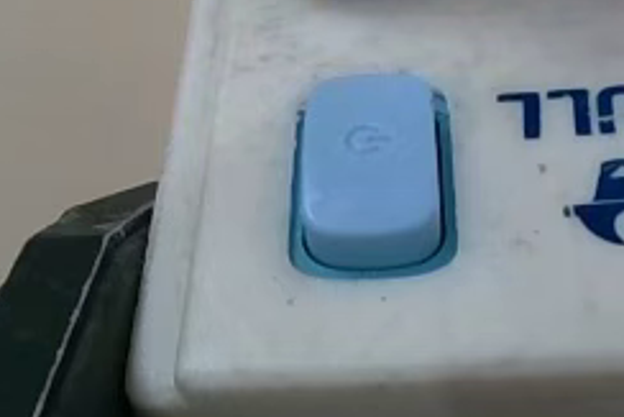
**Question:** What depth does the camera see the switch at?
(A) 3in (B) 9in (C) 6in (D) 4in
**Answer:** A

